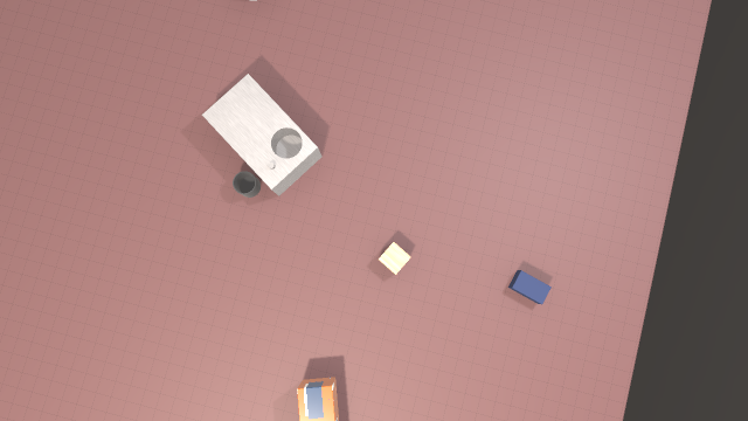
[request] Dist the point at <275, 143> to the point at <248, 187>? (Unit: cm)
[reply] 8.1 centimeters
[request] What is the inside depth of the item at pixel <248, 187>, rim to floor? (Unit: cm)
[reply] 3.5 centimeters
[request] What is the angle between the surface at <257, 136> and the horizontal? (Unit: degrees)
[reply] 0°
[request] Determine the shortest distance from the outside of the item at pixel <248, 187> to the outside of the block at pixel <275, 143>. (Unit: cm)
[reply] 0.5 centimeters
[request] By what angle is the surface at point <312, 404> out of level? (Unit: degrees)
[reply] 0°
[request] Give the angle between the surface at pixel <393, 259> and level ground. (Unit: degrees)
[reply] 0°
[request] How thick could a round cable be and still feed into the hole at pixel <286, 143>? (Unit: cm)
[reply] 4.3 centimeters
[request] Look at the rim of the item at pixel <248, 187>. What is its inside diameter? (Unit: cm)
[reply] 3.0 centimeters
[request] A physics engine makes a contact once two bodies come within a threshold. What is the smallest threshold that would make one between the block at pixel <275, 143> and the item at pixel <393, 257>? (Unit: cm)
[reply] 16.4 centimeters
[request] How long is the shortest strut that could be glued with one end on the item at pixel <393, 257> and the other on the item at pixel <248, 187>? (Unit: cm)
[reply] 20.1 centimeters
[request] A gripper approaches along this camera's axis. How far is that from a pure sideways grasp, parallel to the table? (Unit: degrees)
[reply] 84°
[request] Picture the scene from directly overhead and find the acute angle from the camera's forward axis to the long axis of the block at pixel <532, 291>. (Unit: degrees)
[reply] 62°
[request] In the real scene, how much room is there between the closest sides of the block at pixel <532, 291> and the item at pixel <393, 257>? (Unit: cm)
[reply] 14.8 centimeters
